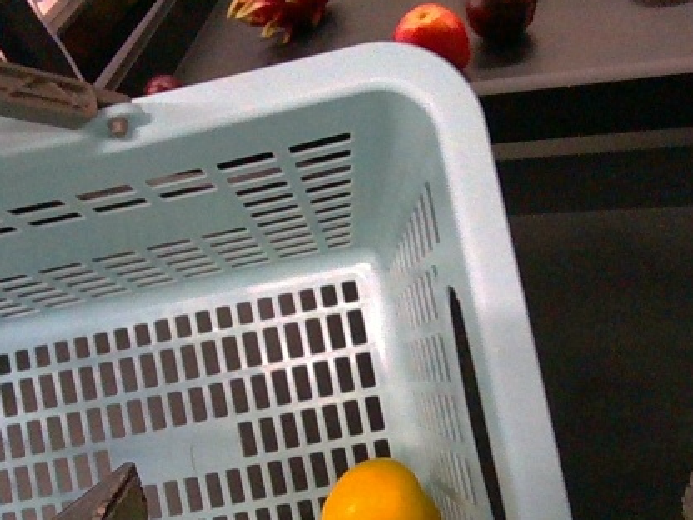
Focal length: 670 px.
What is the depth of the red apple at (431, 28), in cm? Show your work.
True size ≈ 8.3 cm
Opposite edges: (403, 16), (468, 45)
Size in pixels = √((468 − 403)² + (45 − 16)²) = 71 px
Depth = focal length × true size ÷ size in pixels = 670 × 8.3 ÷ 71 = 78.3 cm
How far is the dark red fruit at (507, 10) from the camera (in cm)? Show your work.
True size ≈ 7.8 cm
Opposite edges: (469, 1), (532, 17)
Size in pixels = √((532 − 469)² + (17 − 1)²) = 65 px
Depth = focal length × true size ÷ size in pixels = 670 × 7.8 ÷ 65 = 80.4 cm
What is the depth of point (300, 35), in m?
0.986
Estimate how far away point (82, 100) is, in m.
0.199
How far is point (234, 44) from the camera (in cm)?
103.8
